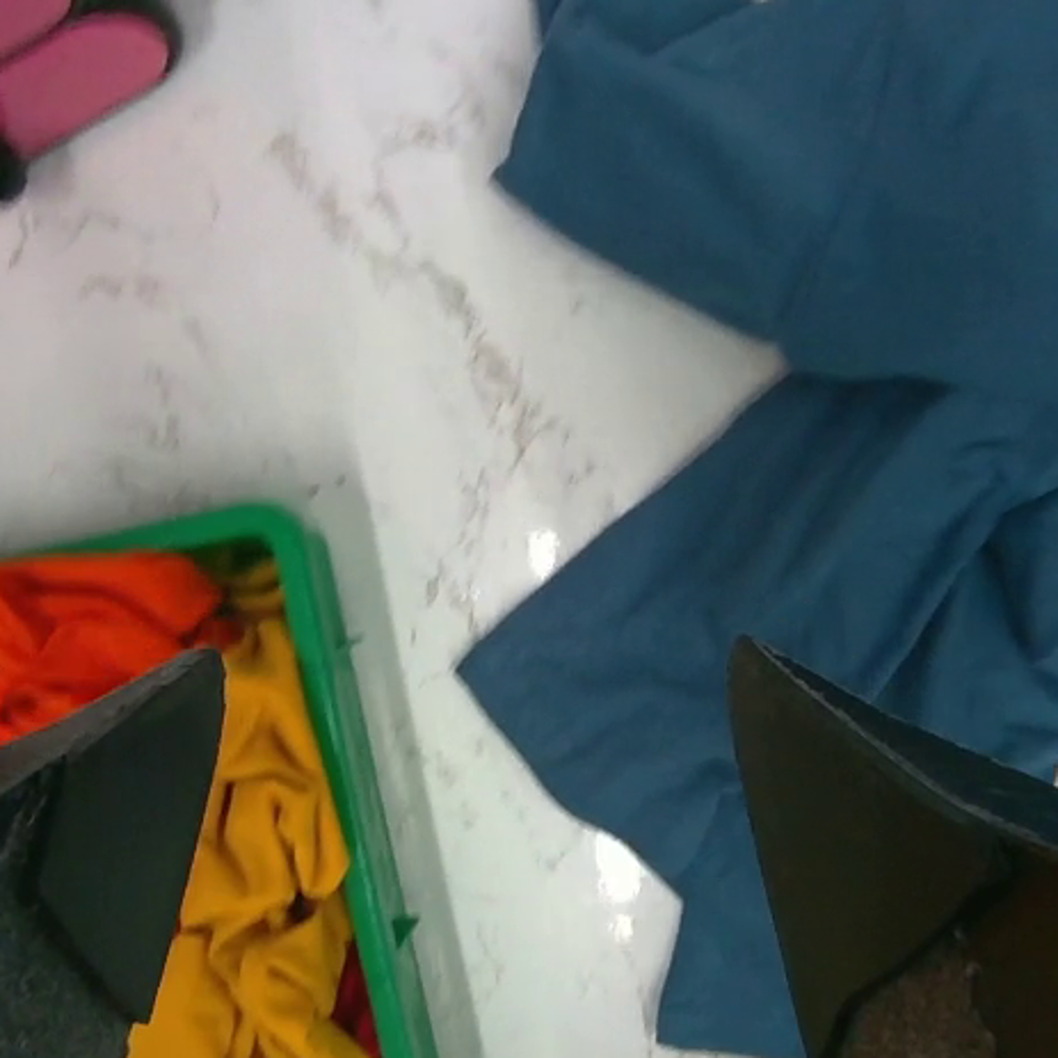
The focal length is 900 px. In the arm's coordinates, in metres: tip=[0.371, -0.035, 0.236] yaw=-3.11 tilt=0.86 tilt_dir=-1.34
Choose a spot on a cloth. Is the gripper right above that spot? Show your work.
Cloth: at (933, 195)
Where the gripper would land: (598, 573)
Offset right in the image ≈ 0.114 m
Offset up in the image ≈ 0.129 m
Image right, in the arm's axes = (cos(yaw), sin(yaw)) = (cos(-3.11), sin(-3.11)) = (-1.000, -0.032)
Image up, in the arm's axes = (-sin(yaw), cos(yaw)) = (0.032, -1.000)
Move = offset right × image right + offset up × image up = 0.114 × (-1.000, -0.032) + 0.129 × (0.032, -1.000) = (-0.110, -0.133) m
Goal = tip + move = (0.371, -0.035) + (-0.110, -0.133) = (0.261, -0.168) m
Distance to move = √((-0.110)² + (-0.133)²) = 0.173 m
Lined up (within 0.02 m)? 0.173 ≥ 0.02, so no
